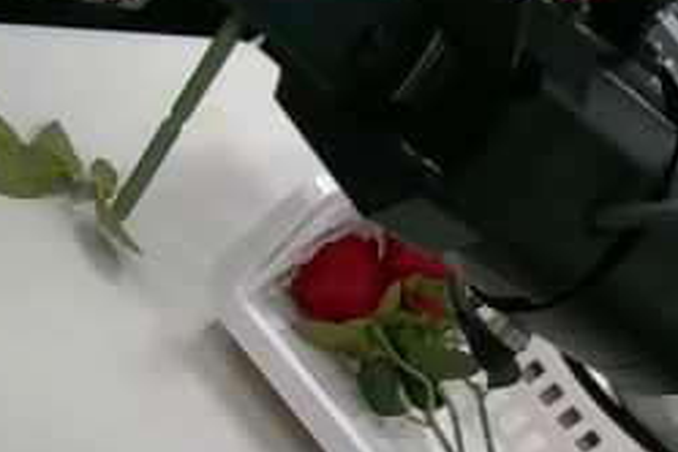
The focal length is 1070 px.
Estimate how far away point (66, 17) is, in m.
2.156
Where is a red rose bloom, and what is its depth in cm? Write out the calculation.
Position in the image: (344, 273)
Edges: (291, 292), (383, 269)
Span in the image = √((383 - 291)² + (292 - 269)²) = 95 px
Real span ≈ 7.0 cm
Depth = focal length × real span / span in the image = 1070 × 7.0 / 95 = 78.8 cm
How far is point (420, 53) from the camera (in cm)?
23.9
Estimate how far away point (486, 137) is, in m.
0.245
